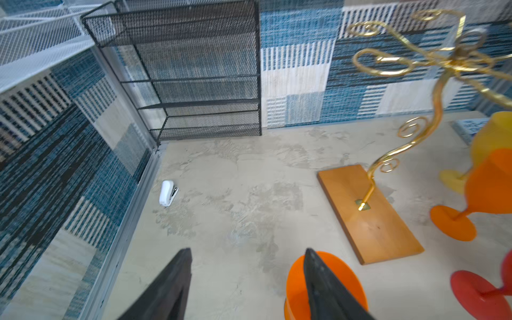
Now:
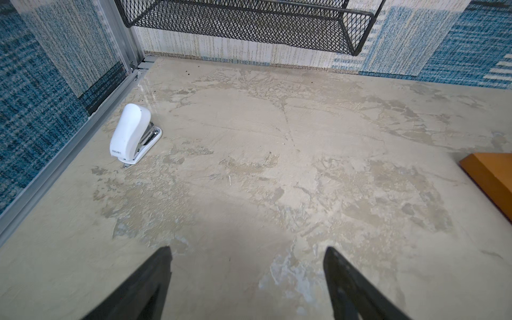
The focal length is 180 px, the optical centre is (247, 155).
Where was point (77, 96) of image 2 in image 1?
[132, 175]
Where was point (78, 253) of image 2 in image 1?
[156, 242]
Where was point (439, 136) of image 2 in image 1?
[314, 162]
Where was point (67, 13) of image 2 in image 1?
[125, 137]
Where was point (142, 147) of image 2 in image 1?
[171, 197]
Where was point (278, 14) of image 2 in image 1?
[226, 115]
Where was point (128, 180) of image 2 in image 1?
[168, 213]
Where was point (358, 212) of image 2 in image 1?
[264, 208]
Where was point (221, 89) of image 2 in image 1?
[204, 157]
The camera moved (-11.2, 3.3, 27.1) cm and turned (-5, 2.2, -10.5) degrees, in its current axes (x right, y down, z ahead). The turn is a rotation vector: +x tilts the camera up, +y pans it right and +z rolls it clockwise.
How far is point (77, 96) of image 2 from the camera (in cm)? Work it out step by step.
Same point in image 1: (132, 175)
Lens distortion: small
With the camera's turn undone = (132, 175) rotated by (5, -2.2, 10.5) degrees = (122, 137)
Shift in x = 122 - 77 = 45 px
Pixels from centre = 122 - 247 = -125 px
Depth = (focal length × move right - pixels from centre × move ahead) / shift = (180 × (-11.2) - (-125) × 27.1) / 45 = (-2016 - (-3387.5)) / 45 = 1371.5 / 45 = 30.5 cm
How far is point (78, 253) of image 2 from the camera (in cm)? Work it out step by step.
Same point in image 1: (156, 242)
Lens distortion: small, but non-square pixels can throw off triangulation
Depth by eye ≈ 15.3 cm
